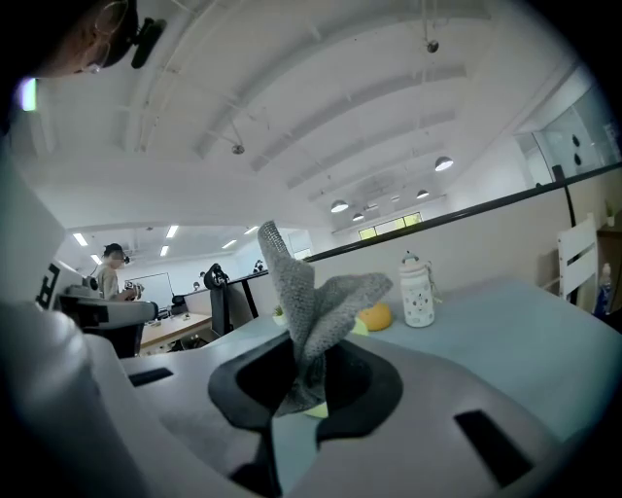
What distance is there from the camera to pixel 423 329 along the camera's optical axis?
0.291 m

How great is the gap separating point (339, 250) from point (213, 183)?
3.041m

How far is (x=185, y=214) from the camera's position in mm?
1896

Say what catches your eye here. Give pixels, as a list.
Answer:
- fan (360, 328)
- grey cloth (306, 302)

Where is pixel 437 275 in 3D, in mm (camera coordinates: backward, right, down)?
(-411, 440, 79)

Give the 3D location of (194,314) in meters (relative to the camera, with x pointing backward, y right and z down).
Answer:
(-1.350, -1.333, 0.710)

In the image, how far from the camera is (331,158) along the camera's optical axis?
12.201 feet

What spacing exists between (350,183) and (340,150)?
4.711ft

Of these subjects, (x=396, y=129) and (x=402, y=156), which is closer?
(x=396, y=129)

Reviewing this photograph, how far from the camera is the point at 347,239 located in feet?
21.039

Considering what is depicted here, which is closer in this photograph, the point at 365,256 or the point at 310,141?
the point at 365,256

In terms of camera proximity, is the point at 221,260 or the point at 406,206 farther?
the point at 221,260

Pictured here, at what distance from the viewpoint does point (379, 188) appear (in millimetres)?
5506

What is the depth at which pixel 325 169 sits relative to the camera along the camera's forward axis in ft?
12.913

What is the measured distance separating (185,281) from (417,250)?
653.0 cm

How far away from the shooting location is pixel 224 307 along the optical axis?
758 millimetres

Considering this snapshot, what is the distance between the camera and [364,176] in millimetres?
4528

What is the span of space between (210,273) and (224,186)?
2.590 m
